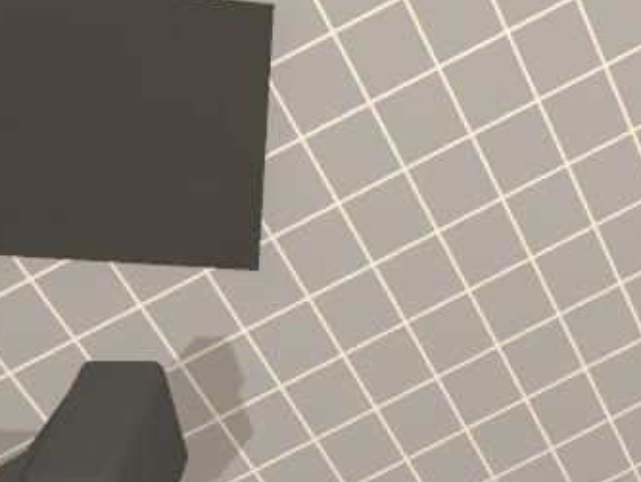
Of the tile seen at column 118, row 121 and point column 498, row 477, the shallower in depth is the tile seen at column 118, row 121.
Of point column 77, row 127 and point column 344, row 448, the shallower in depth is point column 77, row 127.
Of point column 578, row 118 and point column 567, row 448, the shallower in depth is point column 578, row 118.
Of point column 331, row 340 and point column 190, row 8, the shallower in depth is point column 190, row 8.
